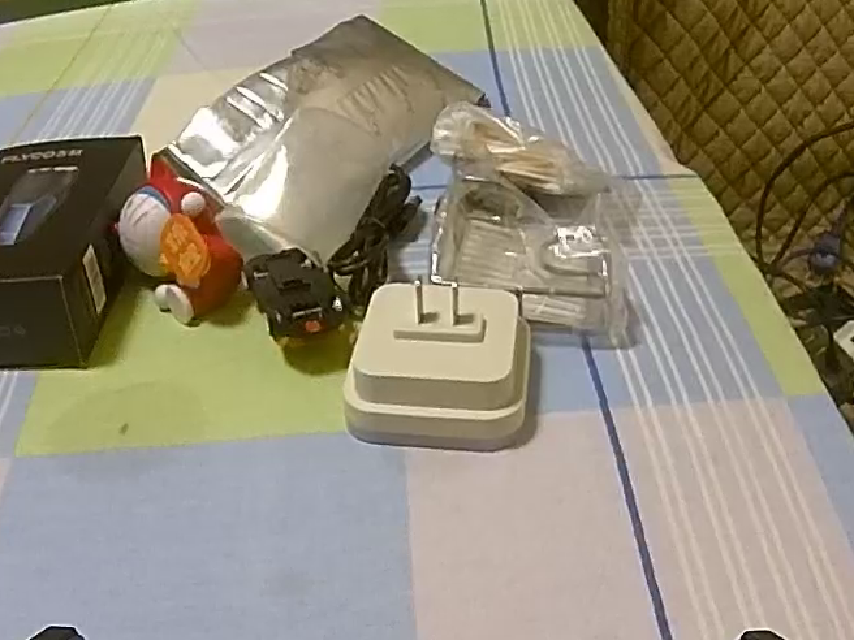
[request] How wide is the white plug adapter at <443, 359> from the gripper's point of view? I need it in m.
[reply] The white plug adapter at <443, 359>: about 0.06 m.
